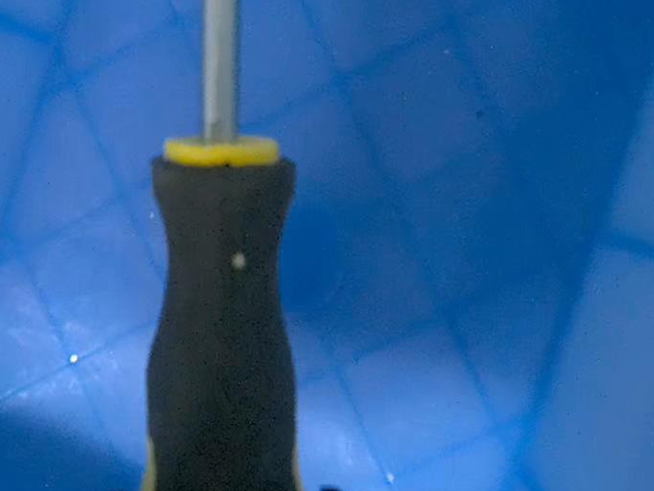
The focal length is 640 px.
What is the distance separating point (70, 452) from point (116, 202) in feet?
0.17

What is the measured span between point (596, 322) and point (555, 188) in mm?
25

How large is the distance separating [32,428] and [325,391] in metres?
0.06

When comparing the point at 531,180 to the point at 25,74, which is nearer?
the point at 25,74

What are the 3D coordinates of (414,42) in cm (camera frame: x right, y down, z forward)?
(1.7, -3.9, 13.2)

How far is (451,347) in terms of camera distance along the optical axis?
14.5cm

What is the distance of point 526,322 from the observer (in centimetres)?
14.6

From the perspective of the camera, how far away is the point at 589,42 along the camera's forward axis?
13.7 centimetres

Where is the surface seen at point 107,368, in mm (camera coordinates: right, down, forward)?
(-47, 24, 137)

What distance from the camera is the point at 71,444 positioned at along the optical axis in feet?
0.46

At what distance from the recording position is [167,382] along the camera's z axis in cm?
7.4

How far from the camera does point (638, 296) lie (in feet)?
0.43

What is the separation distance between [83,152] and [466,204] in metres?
0.08

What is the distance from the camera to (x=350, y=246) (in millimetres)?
139

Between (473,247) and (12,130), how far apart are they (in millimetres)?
96

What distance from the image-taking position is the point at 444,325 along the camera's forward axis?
0.14m

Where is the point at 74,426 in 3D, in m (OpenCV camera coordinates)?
(-0.055, 0.036, 0.138)

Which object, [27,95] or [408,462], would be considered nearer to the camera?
[27,95]

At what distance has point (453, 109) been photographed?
0.14 meters

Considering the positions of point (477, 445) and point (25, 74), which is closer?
point (25, 74)
